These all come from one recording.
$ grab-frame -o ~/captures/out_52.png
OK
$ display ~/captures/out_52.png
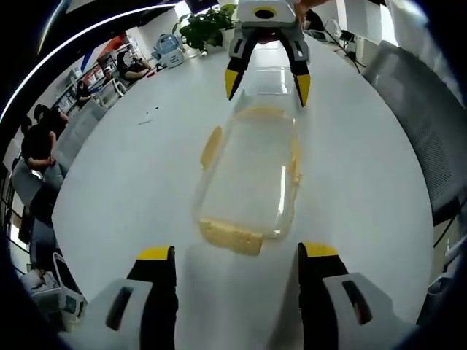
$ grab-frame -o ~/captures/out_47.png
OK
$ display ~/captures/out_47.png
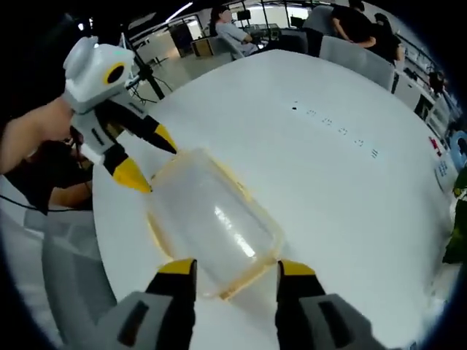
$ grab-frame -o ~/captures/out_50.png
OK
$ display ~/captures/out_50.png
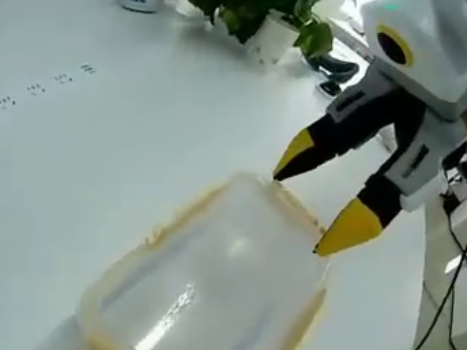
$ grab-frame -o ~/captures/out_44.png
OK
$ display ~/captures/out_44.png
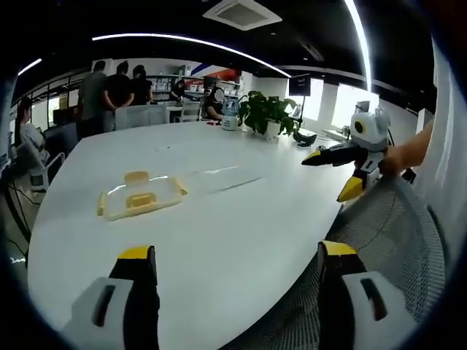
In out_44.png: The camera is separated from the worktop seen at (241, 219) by 27.9 cm.
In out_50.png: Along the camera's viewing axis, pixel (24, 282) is 15.9 cm out.
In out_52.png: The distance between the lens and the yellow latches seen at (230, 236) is 14.3 cm.
